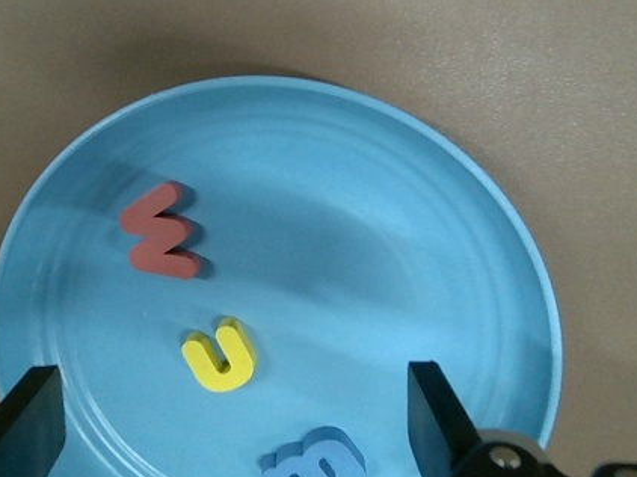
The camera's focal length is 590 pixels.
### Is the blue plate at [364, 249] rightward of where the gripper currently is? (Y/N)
Y

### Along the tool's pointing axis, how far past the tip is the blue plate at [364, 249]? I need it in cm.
Approximately 4.7 centimeters.

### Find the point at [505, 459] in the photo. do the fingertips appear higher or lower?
Higher.

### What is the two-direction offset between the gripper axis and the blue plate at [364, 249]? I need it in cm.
4.3 centimeters right, then 2.2 centimeters up.

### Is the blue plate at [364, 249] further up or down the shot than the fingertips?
Up.

